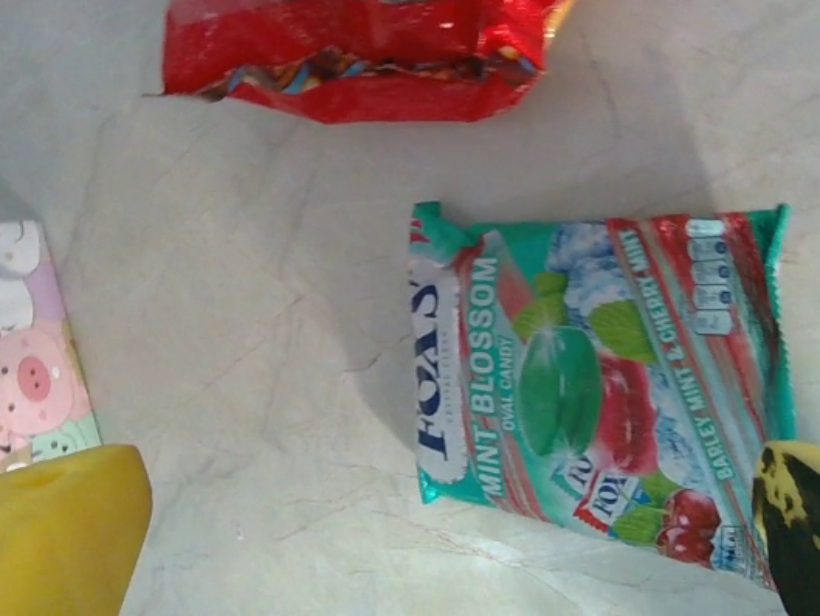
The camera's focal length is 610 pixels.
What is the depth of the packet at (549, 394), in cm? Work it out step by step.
Real span ≈ 13.6 cm
Opposite edges: (417, 393), (791, 397)
Span in pixels = √((791 - 417)² + (397 - 393)²) = 374 px
Depth = focal length × real span / span in pixels = 610 × 13.6 / 374 = 22.2 cm
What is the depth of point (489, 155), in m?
0.263
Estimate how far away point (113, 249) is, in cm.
39.6
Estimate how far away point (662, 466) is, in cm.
20.9
